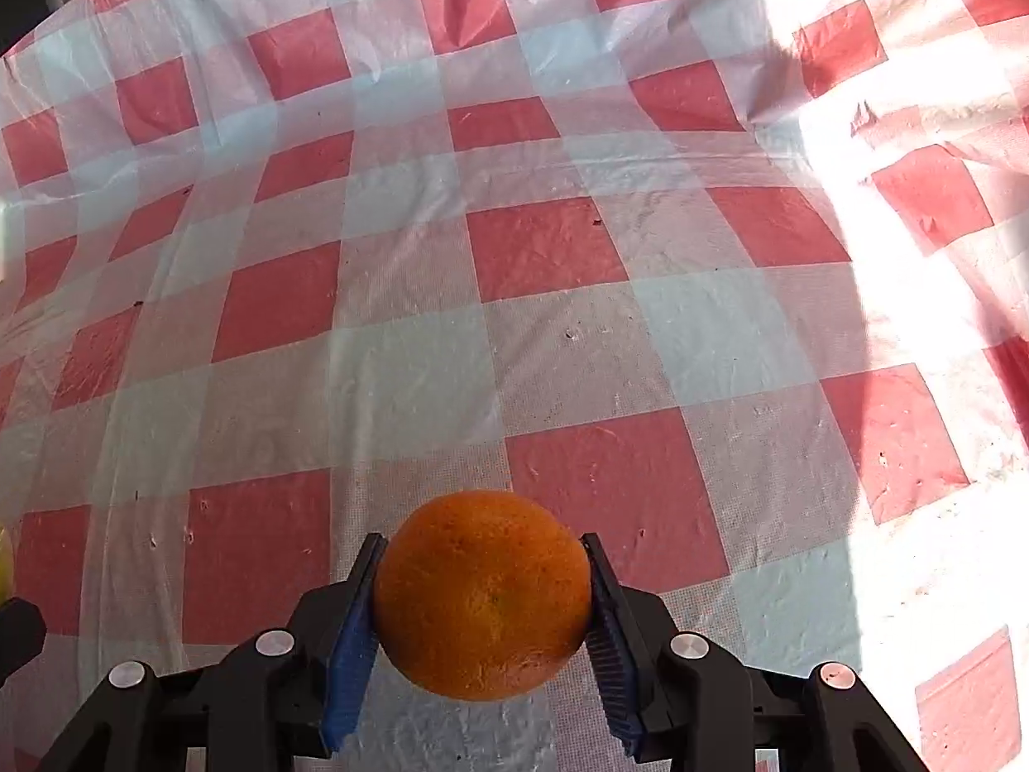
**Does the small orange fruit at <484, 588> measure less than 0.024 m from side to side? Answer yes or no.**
No

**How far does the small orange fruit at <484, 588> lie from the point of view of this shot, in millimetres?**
About 86 mm

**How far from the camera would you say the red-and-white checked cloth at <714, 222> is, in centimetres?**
About 19 cm

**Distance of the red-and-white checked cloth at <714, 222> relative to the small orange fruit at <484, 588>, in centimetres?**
About 19 cm

